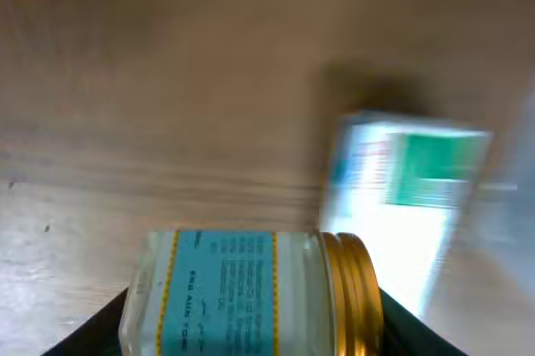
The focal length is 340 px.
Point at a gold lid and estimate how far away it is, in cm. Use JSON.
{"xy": [354, 289], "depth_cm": 6.9}
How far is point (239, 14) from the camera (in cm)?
15.6
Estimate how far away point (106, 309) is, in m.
0.072
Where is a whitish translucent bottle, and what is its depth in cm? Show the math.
Pixel: (263, 293)
Edge pixels: (128, 292), (378, 292)
Size in pixels = 378 − 128 = 250 px
Real size ≈ 5.1 cm
Distance from the camera = focal length × real size ÷ size in pixels = 340 × 5.1 ÷ 250 = 6.9 cm
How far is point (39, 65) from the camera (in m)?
0.160
